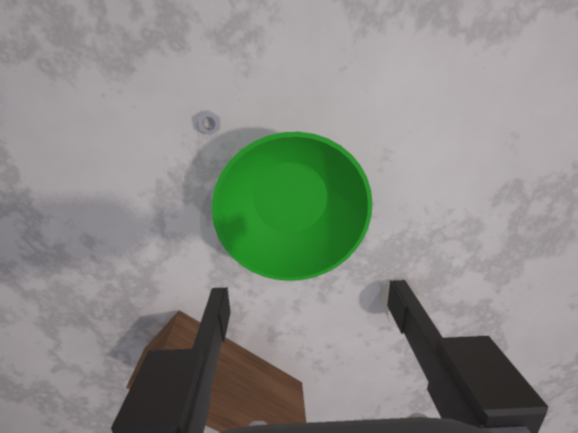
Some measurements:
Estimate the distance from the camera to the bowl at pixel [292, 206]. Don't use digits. twenty-three centimetres
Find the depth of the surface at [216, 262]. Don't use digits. twenty-five centimetres
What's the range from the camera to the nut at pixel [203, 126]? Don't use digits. twenty centimetres
